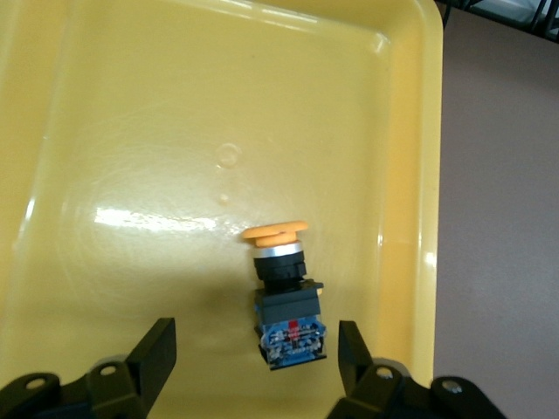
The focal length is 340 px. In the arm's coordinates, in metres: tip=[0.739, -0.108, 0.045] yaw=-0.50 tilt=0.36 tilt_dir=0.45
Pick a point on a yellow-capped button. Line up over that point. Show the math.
Yellow-capped button: pixel (285, 301)
Spot straight below the gripper: (248, 320)
Gap right in the picture ≈ 0.017 m
Gap up in the picture ≈ 0.014 m
Picture right, in the arm's axes = (cos(yaw), sin(yaw)) = (cos(-0.50), sin(-0.50)) = (0.878, -0.479)
Picture up, in the arm's axes = (-sin(yaw), cos(yaw)) = (0.479, 0.878)
Move = gap right × picture right + gap up × picture up = 0.017 × (0.878, -0.479) + 0.014 × (0.479, 0.878) = (0.022, 0.004) m
New position = tip + move = (0.739, -0.108) + (0.022, 0.004) = (0.761, -0.104) m
Length of the move = √(0.022² + 0.004²) = 0.022 m
Lined up before the move (within 0.02 m)? 0.022 ≥ 0.02, so no
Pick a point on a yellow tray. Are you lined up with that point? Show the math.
Yellow tray: pixel (157, 132)
Spot straight below the gripper: (248, 320)
Gap right in the picture ≈ -0.057 m
Gap up in the picture ≈ 0.116 m
Picture right, in the arm's axes = (cos(yaw), sin(yaw)) = (cos(-0.50), sin(-0.50)) = (0.878, -0.479)
Picture up, in the arm's axes = (-sin(yaw), cos(yaw)) = (0.479, 0.878)
Move = gap right × picture right + gap up × picture up = -0.057 × (0.878, -0.479) + 0.116 × (0.479, 0.878) = (0.006, 0.129) m
New position = tip + move = (0.739, -0.108) + (0.006, 0.129) = (0.745, 0.021) m
Length of the move = √(0.006² + 0.129²) = 0.129 m
Lined up (within 0.02 m)? 0.129 ≥ 0.02, so no
